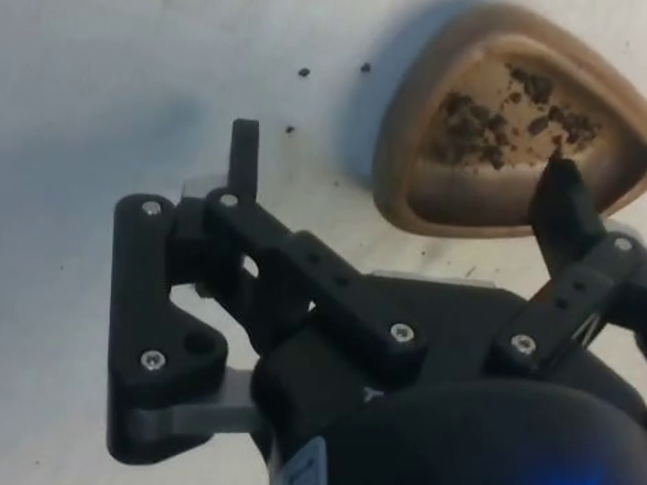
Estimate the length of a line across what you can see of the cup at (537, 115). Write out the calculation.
Actual size ≈ 7.3 cm
Endpoints: (462, 237), (583, 43)
Apparent size = √((583 − 462)² + (237 − 43)²) = 229 px
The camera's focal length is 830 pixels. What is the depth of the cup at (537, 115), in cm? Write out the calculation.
Distance = focal length × actual size ÷ apparent size = 830 × 7.3 ÷ 229 = 26.5 cm
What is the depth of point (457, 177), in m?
0.279
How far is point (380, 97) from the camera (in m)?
0.267
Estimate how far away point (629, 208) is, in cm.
30.6
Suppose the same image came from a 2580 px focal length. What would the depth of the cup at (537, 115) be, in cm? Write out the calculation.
Distance = focal length × actual size ÷ apparent size = 2580 × 7.3 ÷ 229 = 82.2 cm
